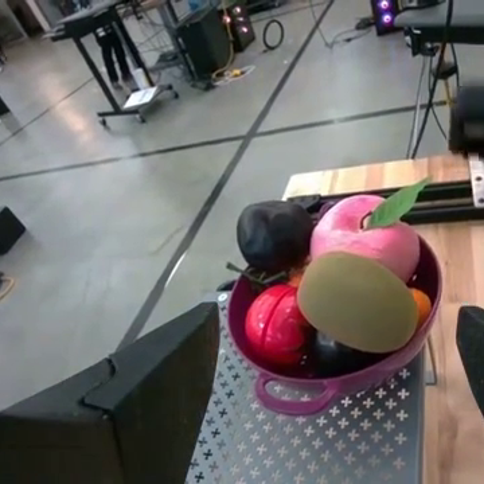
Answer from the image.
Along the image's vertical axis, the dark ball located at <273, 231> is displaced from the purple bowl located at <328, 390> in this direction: up.
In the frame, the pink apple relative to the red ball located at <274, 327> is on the right.
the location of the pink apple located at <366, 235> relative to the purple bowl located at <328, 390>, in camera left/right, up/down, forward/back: 1.1 in to the right, 3.4 in up and 1.7 in forward
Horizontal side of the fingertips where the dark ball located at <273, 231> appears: left
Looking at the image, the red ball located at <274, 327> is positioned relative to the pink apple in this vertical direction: down.
